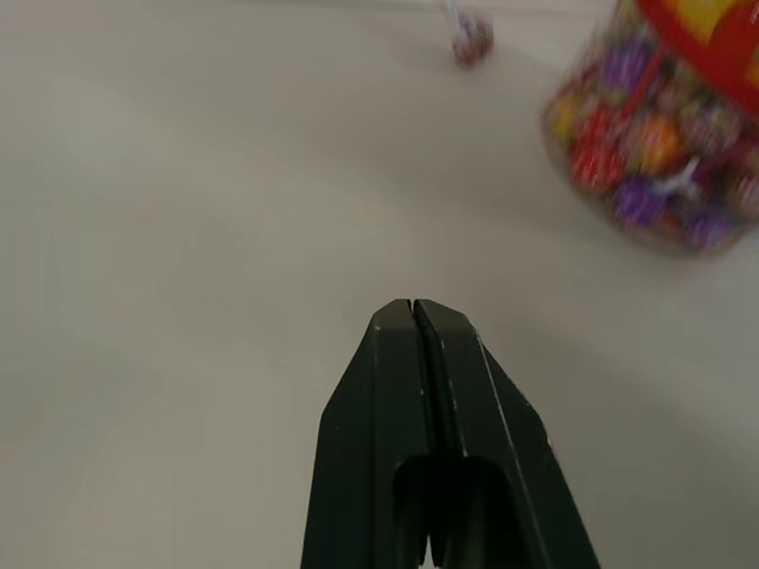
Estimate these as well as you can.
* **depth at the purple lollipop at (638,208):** 23.2 cm.
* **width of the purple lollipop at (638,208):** 2.5 cm.
